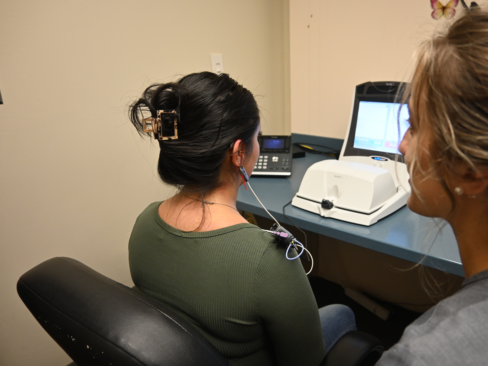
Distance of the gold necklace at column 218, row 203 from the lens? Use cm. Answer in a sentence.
I'd say 80.8 centimeters.
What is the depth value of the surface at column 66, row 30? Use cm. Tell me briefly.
110.3 centimeters from the camera.
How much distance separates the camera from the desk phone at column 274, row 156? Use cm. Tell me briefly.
139.6 centimeters.
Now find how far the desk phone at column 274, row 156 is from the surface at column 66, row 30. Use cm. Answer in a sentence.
It comes to 71.5 centimeters.
